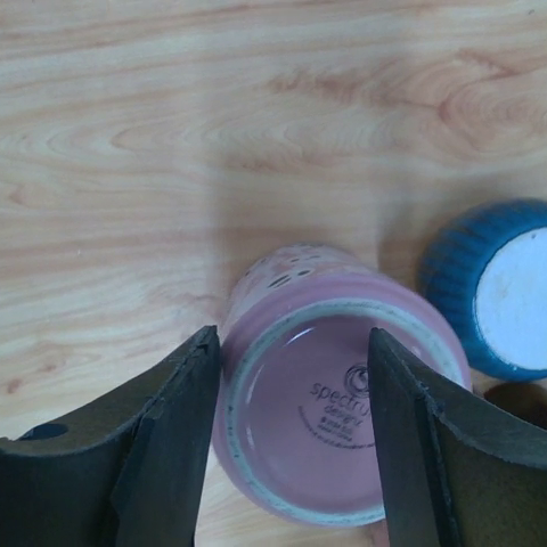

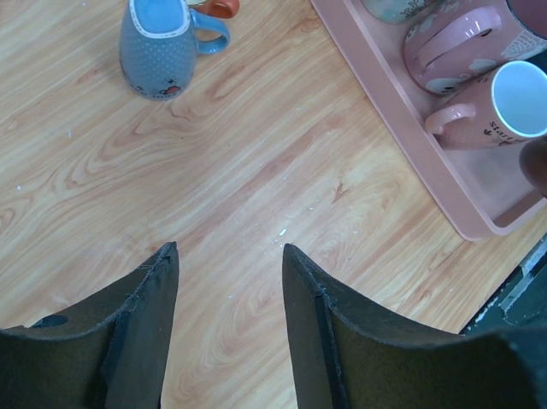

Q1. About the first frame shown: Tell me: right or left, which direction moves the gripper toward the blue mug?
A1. right

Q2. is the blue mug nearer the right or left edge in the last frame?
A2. left

